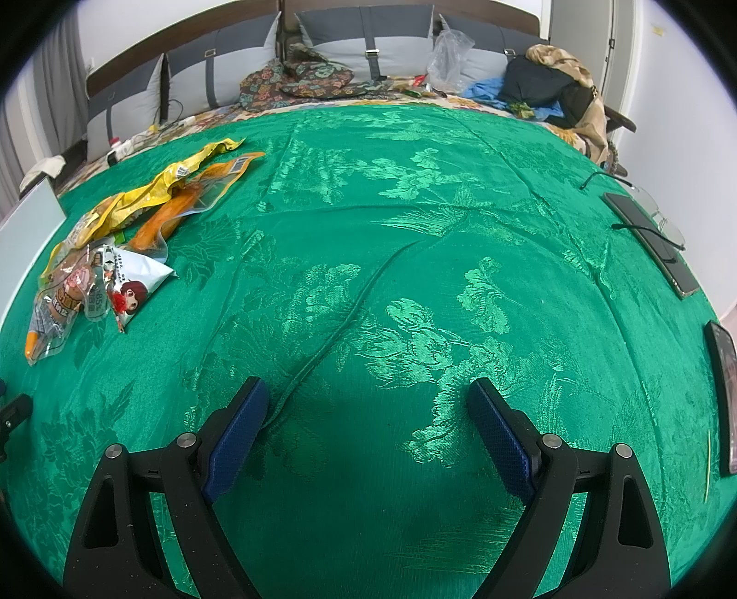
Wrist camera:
Measured in 3D, the distance from point (x=500, y=429) to point (x=396, y=111) is 47 cm.
Along the camera's viewing axis, point (x=169, y=224) is 18 cm out.
Of point (x=551, y=428) and point (x=222, y=474), the camera is closer to point (x=222, y=474).
From point (x=290, y=265) to point (x=169, y=224) it is 12 cm.
Seen from the camera, of point (x=145, y=216) and point (x=500, y=429) the further one is point (x=145, y=216).
Point (x=396, y=111) has a depth from the camera of 39 cm.
Measured from the camera, point (x=290, y=265) is 17 cm away.
